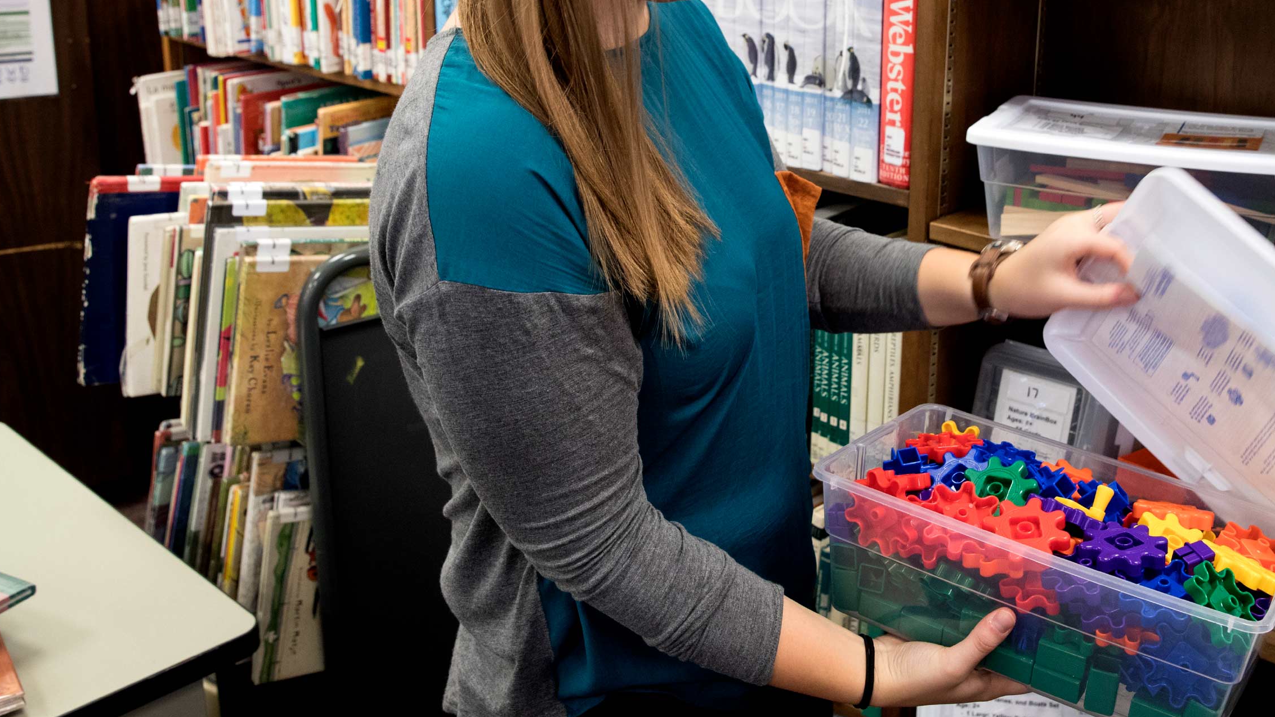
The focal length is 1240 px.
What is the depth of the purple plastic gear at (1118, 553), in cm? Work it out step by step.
Endpoints: (1083, 541), (1163, 567)
Physical size ≈ 6.8 cm
Size in pixels = √((1163 − 1083)² + (567 − 541)²) = 84 px
Distance from the camera = focal length × physical size / size in pixels = 1240 × 6.8 / 84 = 100.4 cm
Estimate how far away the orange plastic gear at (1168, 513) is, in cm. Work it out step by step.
Endpoints: (1126, 514), (1213, 523)
Physical size ≈ 7.7 cm
Size in pixels = √((1213 − 1126)² + (523 − 514)²) = 87 px
Distance from the camera = focal length × physical size / size in pixels = 1240 × 7.7 / 87 = 109.7 cm
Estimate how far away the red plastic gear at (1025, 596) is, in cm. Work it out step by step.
Endpoints: (998, 586), (1057, 597)
Physical size ≈ 4.9 cm
Size in pixels = √((1057 − 998)² + (597 − 586)²) = 60 px
Distance from the camera = focal length × physical size / size in pixels = 1240 × 4.9 / 60 = 101.3 cm
